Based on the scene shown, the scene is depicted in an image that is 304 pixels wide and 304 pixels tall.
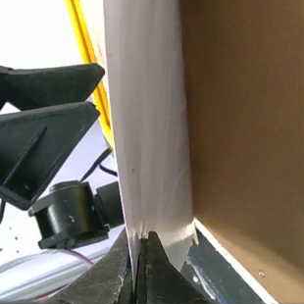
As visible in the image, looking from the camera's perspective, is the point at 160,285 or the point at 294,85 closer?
the point at 160,285

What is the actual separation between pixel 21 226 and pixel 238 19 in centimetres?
44.4

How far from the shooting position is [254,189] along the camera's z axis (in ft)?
0.638

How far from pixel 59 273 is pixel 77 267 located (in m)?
0.046

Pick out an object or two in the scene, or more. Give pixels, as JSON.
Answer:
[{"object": "lifted white paper", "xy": [147, 96]}]

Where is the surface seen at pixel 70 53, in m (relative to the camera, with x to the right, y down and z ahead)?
(-0.157, -0.188, 0.759)

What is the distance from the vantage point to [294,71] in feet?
0.441

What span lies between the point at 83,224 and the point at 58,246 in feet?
0.150

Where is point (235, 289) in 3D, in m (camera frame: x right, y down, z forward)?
(0.065, 0.107, 0.288)

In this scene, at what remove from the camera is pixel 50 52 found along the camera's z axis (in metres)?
0.749

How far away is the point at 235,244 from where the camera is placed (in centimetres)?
25.1

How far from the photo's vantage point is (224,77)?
0.188 meters

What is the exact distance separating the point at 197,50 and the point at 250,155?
6.3 cm

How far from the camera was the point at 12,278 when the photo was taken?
0.794 meters

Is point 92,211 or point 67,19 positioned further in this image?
point 67,19

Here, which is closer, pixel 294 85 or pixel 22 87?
pixel 294 85

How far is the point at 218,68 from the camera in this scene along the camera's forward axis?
0.190 meters

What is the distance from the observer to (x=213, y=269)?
1.089ft
